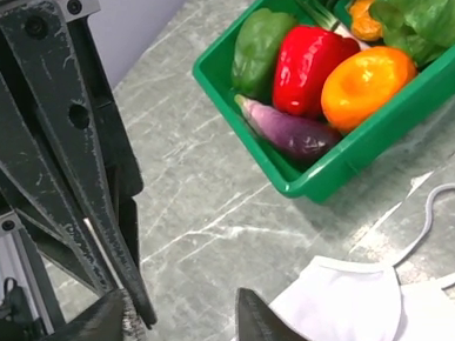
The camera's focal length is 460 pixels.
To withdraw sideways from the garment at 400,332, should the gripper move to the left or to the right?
left
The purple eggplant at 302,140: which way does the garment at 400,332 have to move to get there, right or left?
left
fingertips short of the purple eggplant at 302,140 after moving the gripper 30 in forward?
Nope.
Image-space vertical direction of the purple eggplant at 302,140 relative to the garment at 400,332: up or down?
up
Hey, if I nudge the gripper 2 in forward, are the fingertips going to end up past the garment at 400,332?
Nope.
